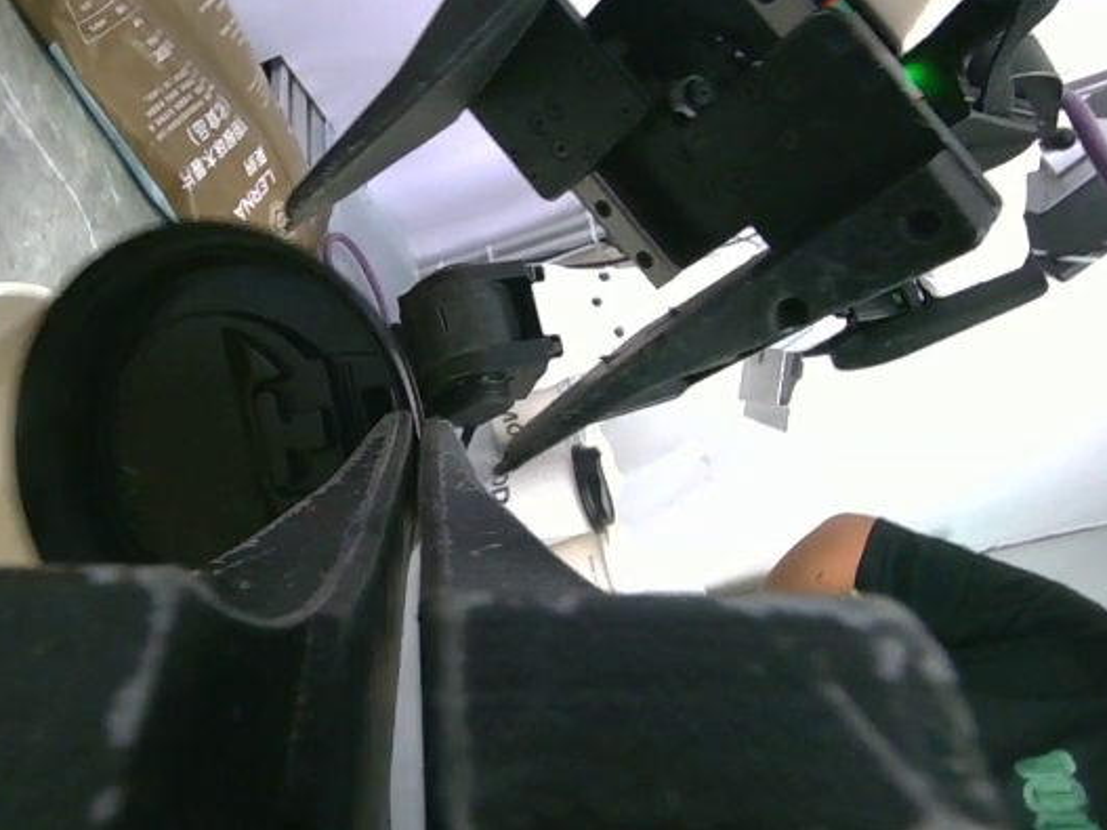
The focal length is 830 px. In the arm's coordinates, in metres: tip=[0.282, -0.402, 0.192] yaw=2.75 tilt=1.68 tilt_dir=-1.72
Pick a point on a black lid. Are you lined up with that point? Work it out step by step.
Black lid: pixel (206, 375)
Going straight down, the gripper lands at: (66, 554)
Error right in the image ≈ -0.013 m (measured parallel to the ground, though from here the point appears right of the landing spot)
Error up in the image ≈ 0.026 m
Image right, in the arm's axes = (cos(yaw), sin(yaw)) = (cos(2.75), sin(2.75)) = (-0.924, 0.382)
Image up, in the arm's axes = (-sin(yaw), cos(yaw)) = (-0.382, -0.924)
Move = error right × image right + error up × image up = -0.013 × (-0.924, 0.382) + 0.026 × (-0.382, -0.924) = (0.002, -0.029) m
Goal = tip + move = (0.282, -0.402) + (0.002, -0.029) = (0.284, -0.431) m
Distance to move = √(0.002² + (-0.029)²) = 0.029 m
Lined up (within 0.02 m)? 0.029 ≥ 0.02, so no
